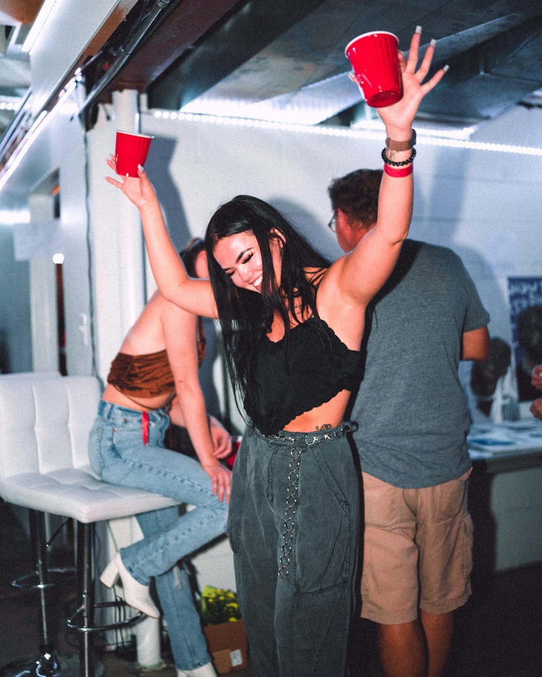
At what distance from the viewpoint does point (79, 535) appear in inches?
84.3

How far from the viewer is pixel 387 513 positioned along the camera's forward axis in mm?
1763

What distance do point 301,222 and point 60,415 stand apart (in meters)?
1.47

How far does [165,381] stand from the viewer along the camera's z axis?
210cm

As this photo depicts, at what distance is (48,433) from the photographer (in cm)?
228

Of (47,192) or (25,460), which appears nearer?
(25,460)

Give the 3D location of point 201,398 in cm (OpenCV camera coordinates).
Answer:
(-22, 19, 200)

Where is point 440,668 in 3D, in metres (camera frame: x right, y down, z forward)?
(0.50, 0.97, 1.84)

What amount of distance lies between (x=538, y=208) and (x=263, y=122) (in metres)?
1.76

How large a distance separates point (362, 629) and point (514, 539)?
99 centimetres

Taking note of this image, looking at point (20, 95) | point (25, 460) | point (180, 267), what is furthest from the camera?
point (20, 95)

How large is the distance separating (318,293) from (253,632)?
2.64 feet

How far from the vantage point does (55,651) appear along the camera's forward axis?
252 cm

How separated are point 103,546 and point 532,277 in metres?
2.73

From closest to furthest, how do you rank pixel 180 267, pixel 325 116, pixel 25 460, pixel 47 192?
1. pixel 180 267
2. pixel 25 460
3. pixel 325 116
4. pixel 47 192

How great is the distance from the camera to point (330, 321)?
1332mm

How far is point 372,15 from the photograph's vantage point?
204 cm

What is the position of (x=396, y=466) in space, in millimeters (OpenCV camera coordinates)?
(351, 359, 1753)

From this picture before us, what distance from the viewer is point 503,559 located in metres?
3.13

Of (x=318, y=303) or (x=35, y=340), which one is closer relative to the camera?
(x=318, y=303)

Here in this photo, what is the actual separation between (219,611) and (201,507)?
2.38ft

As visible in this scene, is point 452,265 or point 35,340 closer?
point 452,265

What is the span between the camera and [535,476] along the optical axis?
125 inches
